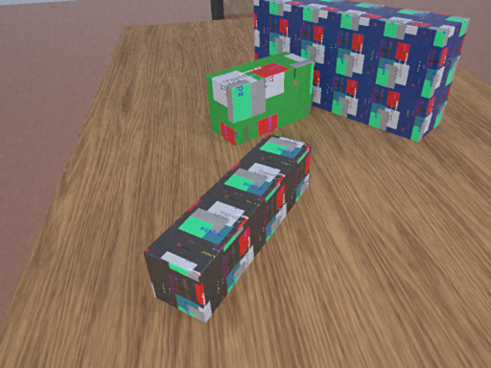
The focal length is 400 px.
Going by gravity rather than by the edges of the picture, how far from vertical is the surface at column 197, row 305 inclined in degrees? around 0°
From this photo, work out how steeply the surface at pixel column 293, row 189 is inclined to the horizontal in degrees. around 90°
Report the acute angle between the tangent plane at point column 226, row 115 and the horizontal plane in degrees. around 90°
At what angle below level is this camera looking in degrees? around 36°
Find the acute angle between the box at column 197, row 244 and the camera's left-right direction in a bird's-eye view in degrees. around 60°
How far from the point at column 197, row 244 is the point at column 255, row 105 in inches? around 9 inches
